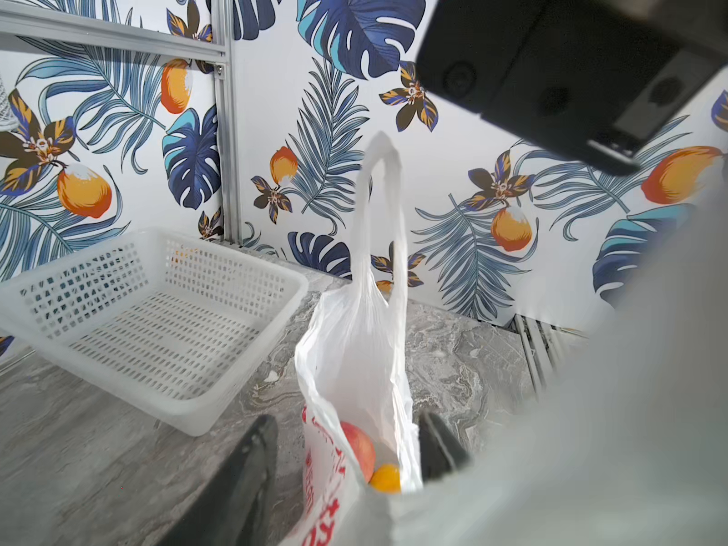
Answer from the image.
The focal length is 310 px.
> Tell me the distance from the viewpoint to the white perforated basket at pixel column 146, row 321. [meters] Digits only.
0.496
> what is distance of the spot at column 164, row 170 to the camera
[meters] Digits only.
0.575
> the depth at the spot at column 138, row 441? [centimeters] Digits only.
35.2
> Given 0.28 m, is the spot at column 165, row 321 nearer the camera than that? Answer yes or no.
No
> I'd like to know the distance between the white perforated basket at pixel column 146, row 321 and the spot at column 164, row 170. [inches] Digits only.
10.9
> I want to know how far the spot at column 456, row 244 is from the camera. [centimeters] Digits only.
67.3
